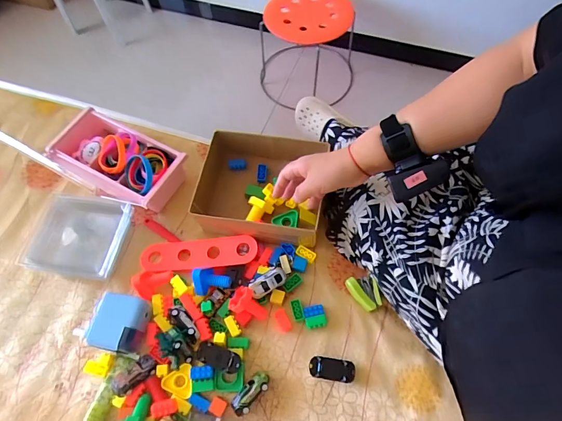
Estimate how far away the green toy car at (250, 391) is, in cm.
51.3
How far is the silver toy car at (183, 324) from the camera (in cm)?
53.6
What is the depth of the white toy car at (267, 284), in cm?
56.8
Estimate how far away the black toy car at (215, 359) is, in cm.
52.1
